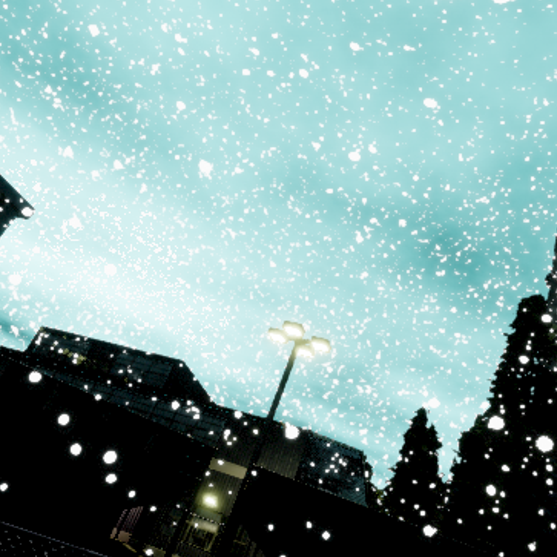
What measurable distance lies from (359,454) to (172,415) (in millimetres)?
14187

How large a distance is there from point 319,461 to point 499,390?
10693mm

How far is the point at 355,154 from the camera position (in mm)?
5501

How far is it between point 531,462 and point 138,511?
18.8m

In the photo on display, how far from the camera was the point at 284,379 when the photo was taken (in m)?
17.9

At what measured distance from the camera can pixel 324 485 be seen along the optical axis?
81.8ft

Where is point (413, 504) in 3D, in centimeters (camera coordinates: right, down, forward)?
(598, 994, 2082)

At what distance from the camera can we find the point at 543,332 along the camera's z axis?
2573cm

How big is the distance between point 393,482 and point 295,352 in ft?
24.4

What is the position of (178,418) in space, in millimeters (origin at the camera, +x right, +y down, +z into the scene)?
(-4621, 6679, 23591)

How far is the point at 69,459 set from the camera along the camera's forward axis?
1074 centimetres

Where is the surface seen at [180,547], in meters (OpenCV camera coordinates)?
(-3.91, 10.97, 20.09)

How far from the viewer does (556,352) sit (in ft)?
84.9

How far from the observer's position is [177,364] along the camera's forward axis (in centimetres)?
2881

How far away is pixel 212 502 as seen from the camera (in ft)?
67.4

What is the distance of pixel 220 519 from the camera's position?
66.9 ft

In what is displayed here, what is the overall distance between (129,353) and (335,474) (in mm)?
14030
